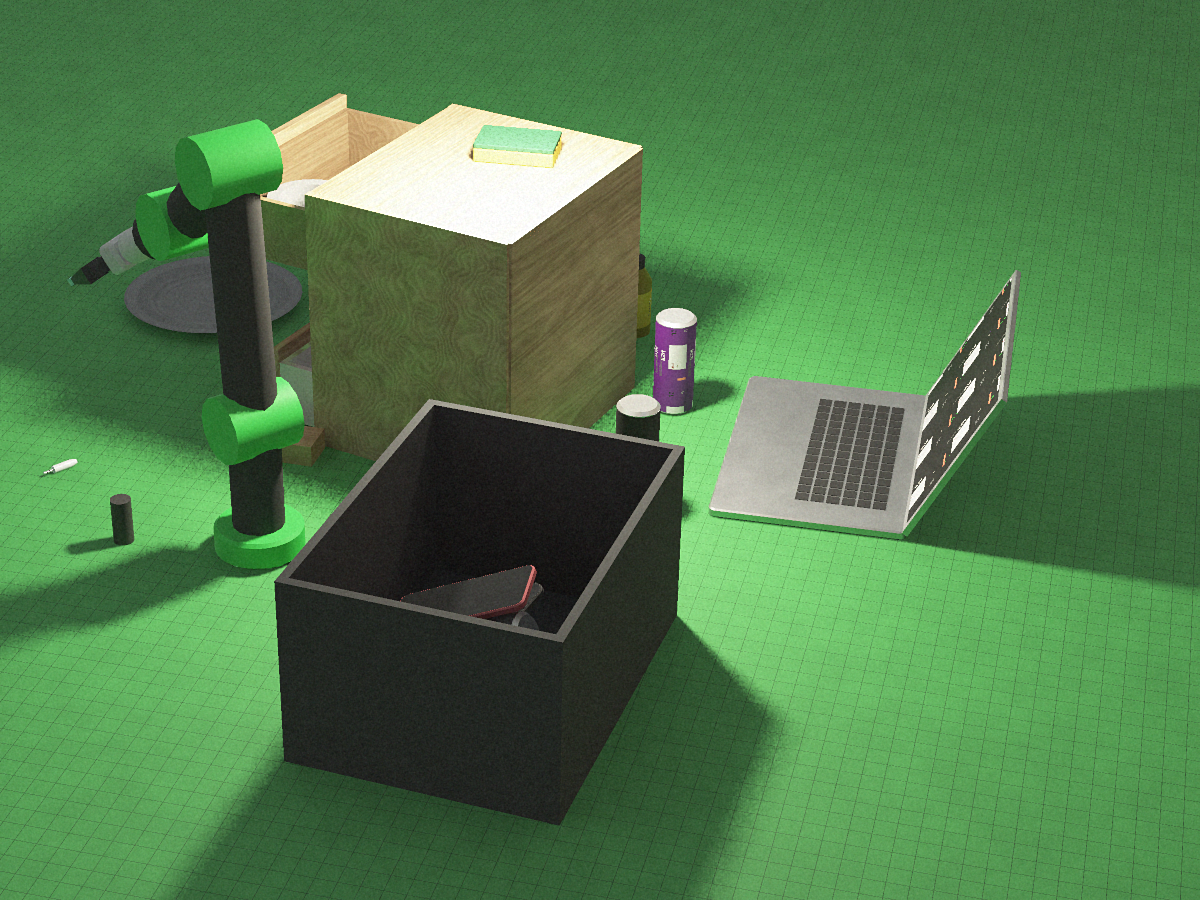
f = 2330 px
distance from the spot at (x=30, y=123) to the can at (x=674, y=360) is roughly 1.42 m
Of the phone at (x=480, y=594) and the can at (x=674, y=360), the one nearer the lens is the phone.
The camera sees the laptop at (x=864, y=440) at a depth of 2.98 m.
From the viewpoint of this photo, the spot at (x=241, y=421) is 2.61 m away.
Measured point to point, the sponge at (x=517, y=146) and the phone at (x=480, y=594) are 0.73 m apart.
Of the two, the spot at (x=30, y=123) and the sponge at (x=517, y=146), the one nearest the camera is the sponge at (x=517, y=146).
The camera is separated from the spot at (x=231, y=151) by 2.49 m.
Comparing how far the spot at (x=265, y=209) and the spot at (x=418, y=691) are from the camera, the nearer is the spot at (x=418, y=691).
